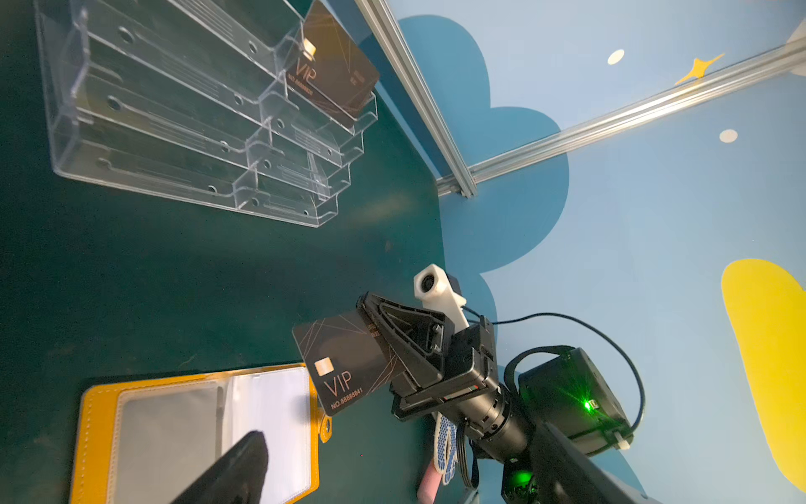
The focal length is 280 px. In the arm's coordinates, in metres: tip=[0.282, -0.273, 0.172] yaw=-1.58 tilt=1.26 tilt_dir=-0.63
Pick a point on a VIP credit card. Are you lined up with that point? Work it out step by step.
VIP credit card: at (351, 361)
Going straight down, the gripper lands at: (158, 433)
Offset right in the picture ~ 0.067 m
Offset up in the picture ~ 0.040 m
Picture right, in the arm's axes = (cos(yaw), sin(yaw)) = (cos(-1.58), sin(-1.58)) = (-0.009, -1.000)
Picture up, in the arm's axes = (-sin(yaw), cos(yaw)) = (1.000, -0.009)
Move = offset right * picture right + offset up * picture up = 0.067 * (-0.009, -1.000) + 0.040 * (1.000, -0.009) = (0.039, -0.067) m
Target = tip + move = (0.282, -0.273) + (0.039, -0.067) = (0.321, -0.340) m
Length of the move = sqrt(0.039**2 + (-0.067)**2) = 0.078 m
Lined up (within 0.02 m)? 0.078 >= 0.02, so no
